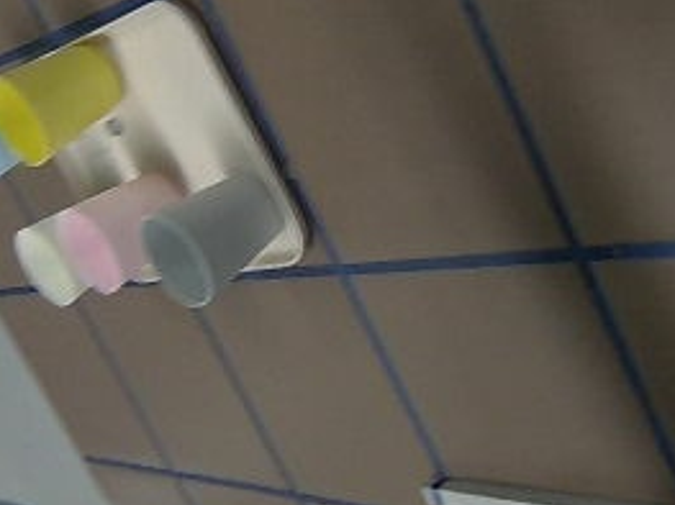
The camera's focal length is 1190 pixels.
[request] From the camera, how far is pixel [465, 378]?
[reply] It's about 86.0 cm away.
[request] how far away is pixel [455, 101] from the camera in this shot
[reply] Somewhere near 70.5 cm.
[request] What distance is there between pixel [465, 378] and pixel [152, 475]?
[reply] Approximately 64.7 cm.
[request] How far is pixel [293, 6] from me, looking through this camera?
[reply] 76.6 cm, roughly.
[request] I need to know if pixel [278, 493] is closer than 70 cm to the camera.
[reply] no
